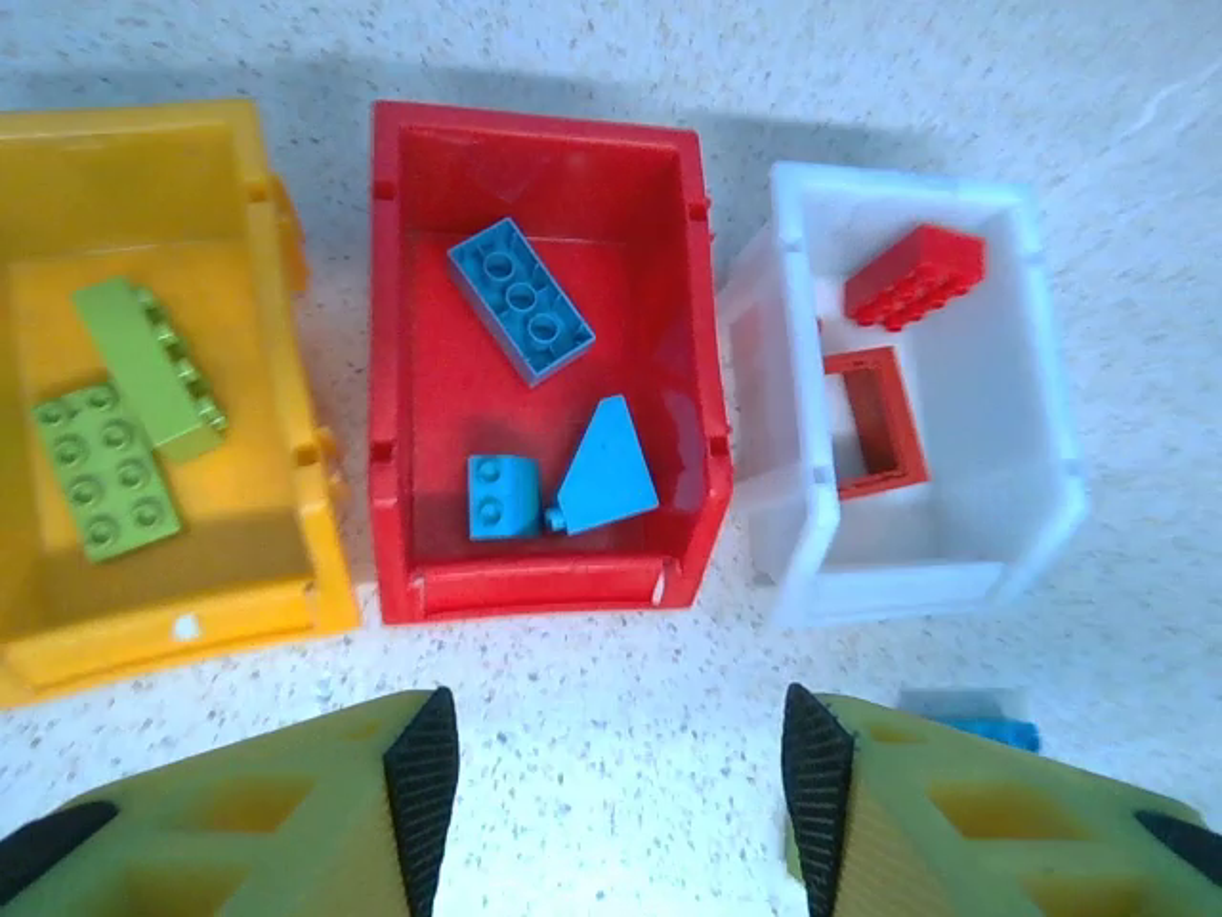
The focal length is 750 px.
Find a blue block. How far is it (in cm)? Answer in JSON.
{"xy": [516, 297], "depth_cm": 31.6}
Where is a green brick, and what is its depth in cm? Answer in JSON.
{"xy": [100, 453], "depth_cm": 27.3}
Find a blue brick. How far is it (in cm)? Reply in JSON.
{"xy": [503, 482], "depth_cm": 28.8}
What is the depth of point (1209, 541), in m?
0.40
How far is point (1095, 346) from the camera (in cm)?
40.8
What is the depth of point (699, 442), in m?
0.27
